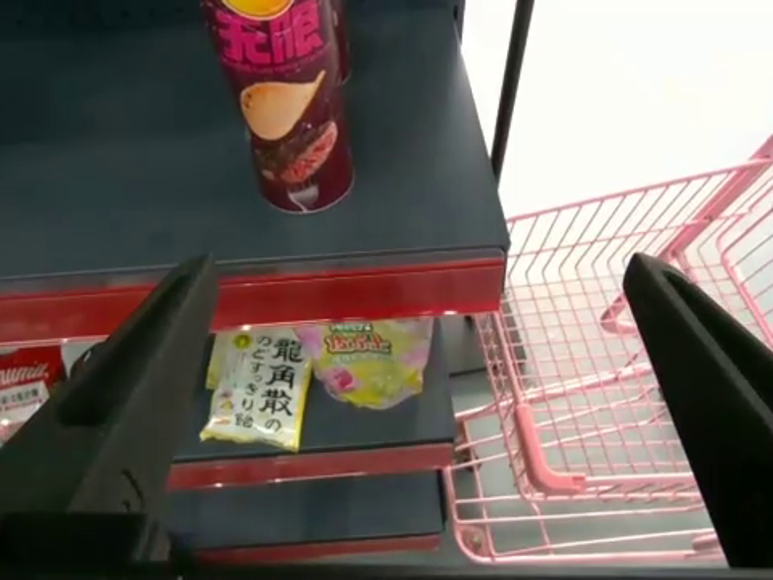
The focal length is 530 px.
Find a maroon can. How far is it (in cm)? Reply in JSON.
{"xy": [274, 34], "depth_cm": 23.9}
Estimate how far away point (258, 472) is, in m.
0.711
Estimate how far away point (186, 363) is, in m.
0.103
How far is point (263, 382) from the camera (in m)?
0.713
